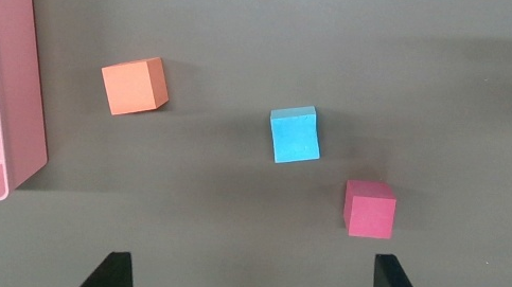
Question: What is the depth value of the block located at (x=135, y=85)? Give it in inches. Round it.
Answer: 21 inches.

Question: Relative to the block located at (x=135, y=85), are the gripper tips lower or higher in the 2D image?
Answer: Lower.

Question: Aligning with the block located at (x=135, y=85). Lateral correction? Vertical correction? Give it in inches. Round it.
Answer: Left: 7 inches and up: 2 inches.

